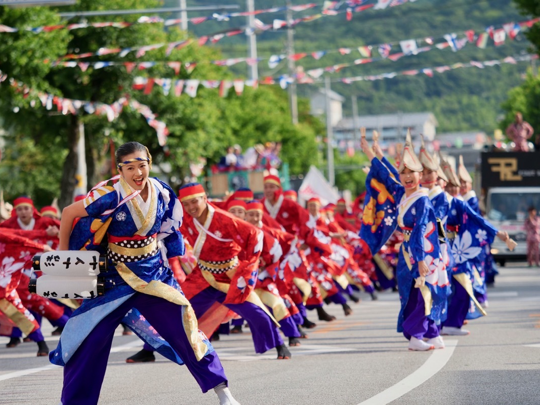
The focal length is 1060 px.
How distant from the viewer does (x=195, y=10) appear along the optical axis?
60.4 feet

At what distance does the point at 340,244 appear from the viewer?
17480 millimetres

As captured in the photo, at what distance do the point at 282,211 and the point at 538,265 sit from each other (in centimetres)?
1721

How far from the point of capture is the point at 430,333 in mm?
10233

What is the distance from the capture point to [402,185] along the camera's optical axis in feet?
34.8

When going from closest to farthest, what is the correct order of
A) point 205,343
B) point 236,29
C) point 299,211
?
point 205,343
point 299,211
point 236,29

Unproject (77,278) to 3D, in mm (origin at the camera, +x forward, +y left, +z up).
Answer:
(6349, 1158, -454)

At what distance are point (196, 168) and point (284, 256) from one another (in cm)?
2573

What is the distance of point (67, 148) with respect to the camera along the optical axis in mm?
33476

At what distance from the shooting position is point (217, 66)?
4283 cm

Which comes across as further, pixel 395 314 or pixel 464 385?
pixel 395 314

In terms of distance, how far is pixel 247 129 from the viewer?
5205 cm

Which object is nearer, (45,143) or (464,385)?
(464,385)

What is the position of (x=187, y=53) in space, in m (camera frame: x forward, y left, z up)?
(35.51, 2.78, 5.00)

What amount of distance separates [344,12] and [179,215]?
12.3 metres

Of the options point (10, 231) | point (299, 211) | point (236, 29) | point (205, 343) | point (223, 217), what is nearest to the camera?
point (205, 343)

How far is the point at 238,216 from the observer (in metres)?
11.2

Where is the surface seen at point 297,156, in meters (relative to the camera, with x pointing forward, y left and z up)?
(65.21, -1.71, 2.85)

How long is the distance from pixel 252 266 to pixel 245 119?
142 ft

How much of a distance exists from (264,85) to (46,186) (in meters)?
26.1

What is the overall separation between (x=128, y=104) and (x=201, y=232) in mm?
18136

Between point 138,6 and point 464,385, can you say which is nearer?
point 464,385

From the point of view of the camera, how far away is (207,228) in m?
9.30
